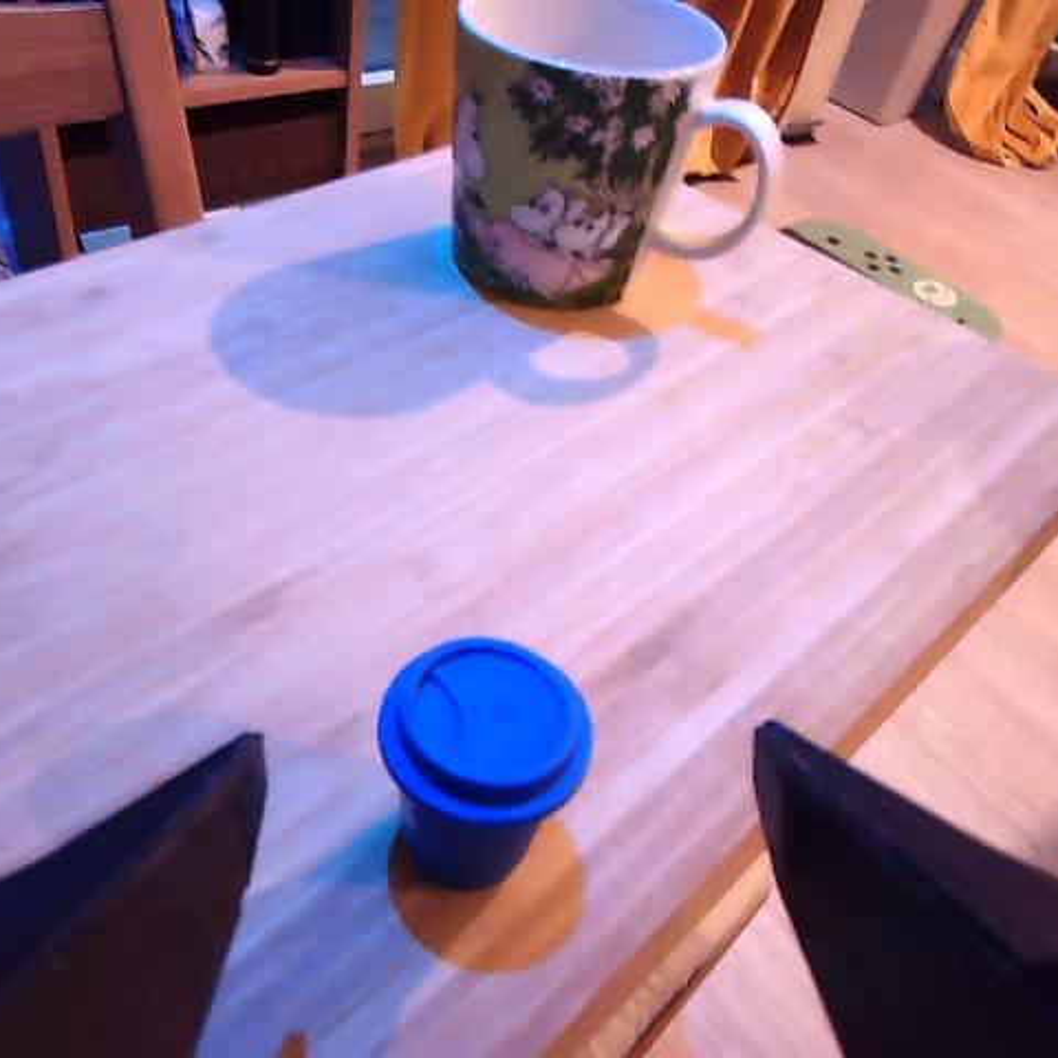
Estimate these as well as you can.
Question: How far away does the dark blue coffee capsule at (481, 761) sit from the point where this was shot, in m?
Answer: The dark blue coffee capsule at (481, 761) sits about 0.162 meters away.

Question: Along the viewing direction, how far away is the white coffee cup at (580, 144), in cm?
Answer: Somewhere near 29.4 centimeters.

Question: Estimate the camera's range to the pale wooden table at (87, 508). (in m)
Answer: It's roughly 0.251 meters from the lens.

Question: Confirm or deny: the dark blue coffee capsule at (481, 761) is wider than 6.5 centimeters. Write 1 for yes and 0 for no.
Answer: 0

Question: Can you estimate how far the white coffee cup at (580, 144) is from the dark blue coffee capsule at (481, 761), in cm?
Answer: Just about 20.4 centimeters.

